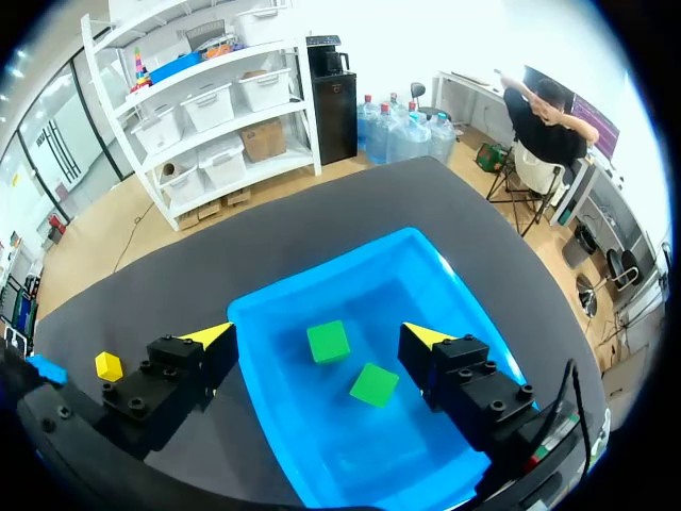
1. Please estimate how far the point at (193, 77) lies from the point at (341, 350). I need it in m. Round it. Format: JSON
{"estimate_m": 1.77}
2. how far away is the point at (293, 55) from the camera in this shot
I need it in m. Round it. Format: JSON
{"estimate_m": 1.14}
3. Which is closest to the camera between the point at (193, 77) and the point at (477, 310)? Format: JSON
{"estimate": "point at (477, 310)"}
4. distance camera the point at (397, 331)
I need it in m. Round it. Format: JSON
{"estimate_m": 0.20}
